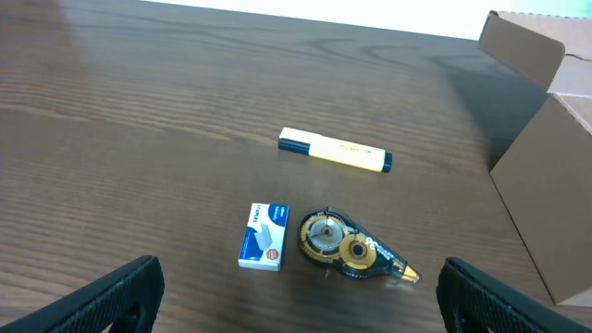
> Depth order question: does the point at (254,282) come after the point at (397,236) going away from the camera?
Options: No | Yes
No
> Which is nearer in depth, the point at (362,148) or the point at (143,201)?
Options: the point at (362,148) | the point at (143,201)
the point at (143,201)
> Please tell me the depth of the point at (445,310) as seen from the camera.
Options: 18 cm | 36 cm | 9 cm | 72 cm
9 cm
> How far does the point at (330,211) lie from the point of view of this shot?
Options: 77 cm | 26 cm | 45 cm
26 cm
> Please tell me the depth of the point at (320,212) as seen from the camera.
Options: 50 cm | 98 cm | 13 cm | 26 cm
26 cm
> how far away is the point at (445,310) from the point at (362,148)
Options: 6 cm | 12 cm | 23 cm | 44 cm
23 cm
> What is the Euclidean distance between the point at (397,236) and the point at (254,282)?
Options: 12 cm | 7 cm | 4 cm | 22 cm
12 cm
